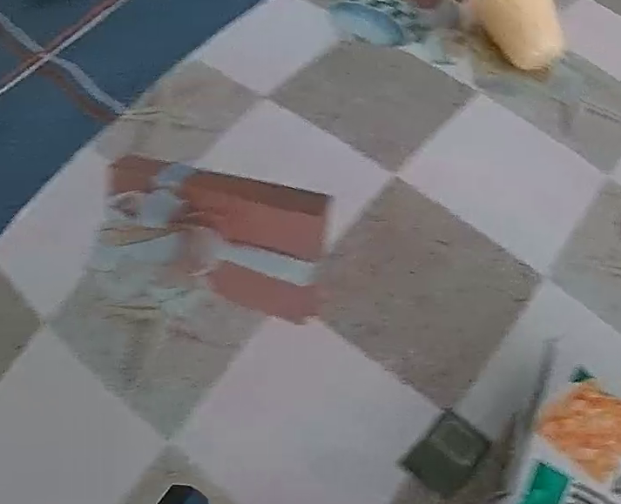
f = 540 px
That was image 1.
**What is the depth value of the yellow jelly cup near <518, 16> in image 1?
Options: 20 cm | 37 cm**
20 cm

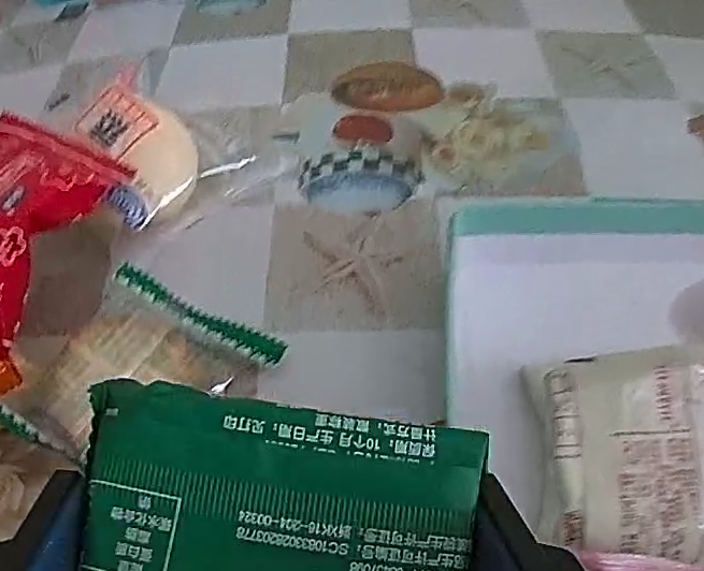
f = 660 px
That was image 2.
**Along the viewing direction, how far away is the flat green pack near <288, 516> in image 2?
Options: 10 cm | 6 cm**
10 cm

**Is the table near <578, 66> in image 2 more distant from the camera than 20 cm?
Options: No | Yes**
Yes

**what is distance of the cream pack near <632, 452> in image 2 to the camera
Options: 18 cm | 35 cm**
18 cm

